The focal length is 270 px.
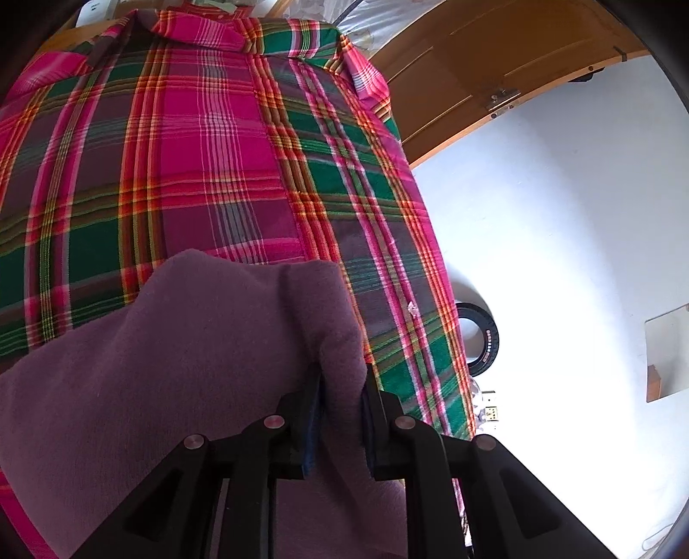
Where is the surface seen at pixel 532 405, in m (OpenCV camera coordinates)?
(1.030, 0.561, 1.089)

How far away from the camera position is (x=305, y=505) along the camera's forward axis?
105mm

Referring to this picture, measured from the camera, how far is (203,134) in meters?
0.16

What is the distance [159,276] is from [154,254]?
0.04 metres

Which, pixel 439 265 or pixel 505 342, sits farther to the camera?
pixel 505 342

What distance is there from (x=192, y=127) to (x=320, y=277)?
0.559 ft

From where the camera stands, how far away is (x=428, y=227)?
0.32 metres

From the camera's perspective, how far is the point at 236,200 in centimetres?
16.7

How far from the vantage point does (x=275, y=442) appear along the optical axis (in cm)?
7.2

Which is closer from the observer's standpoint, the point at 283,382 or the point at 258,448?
the point at 258,448

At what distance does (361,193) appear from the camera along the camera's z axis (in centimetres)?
25.2

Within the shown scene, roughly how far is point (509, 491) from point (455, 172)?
1.46 m

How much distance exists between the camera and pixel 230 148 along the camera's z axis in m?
0.17

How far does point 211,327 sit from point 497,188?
4.442ft

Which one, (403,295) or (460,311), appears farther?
(460,311)

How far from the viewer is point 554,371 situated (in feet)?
3.21

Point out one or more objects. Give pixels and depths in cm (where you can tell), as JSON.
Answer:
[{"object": "black ring", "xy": [482, 340]}, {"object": "plaid-covered bed", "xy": [181, 172], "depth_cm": 14.3}, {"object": "wooden door", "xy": [495, 73]}, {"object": "purple fleece garment", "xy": [181, 366], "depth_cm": 10.2}]

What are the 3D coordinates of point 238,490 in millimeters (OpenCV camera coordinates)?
(-26, 47, 50)
